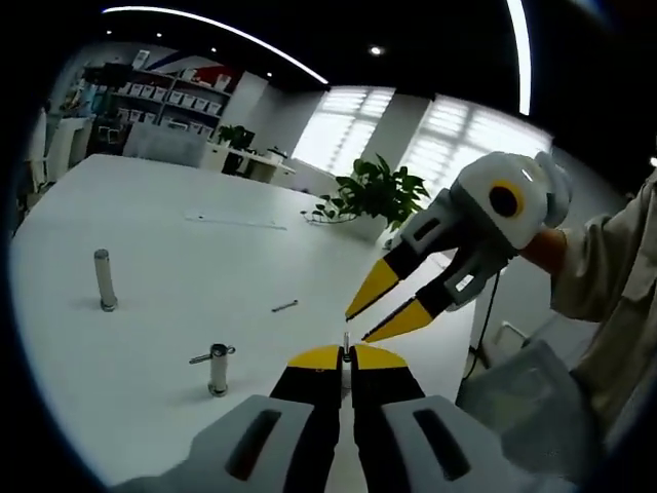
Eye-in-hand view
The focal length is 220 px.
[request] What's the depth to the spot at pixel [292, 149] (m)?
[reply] 4.010 m.
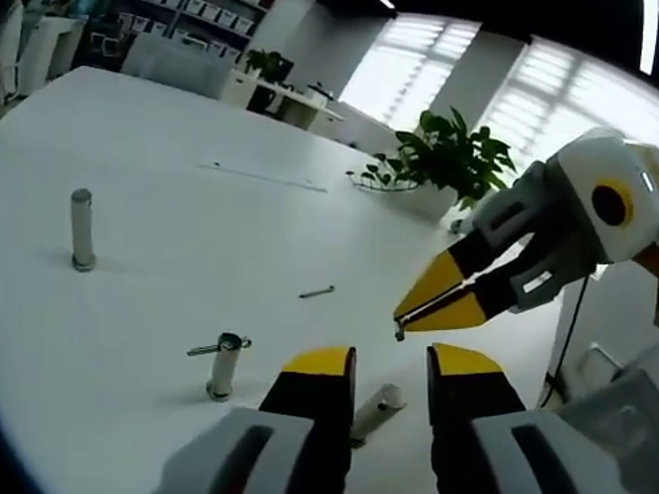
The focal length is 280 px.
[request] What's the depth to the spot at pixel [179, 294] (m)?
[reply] 0.223 m.
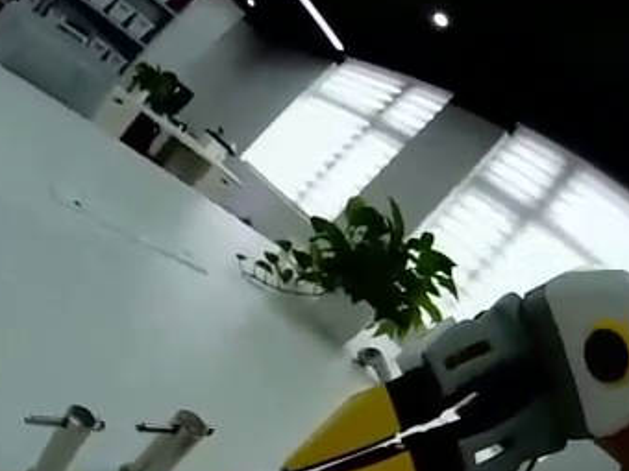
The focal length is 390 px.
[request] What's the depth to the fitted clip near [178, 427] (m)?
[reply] 0.171 m.
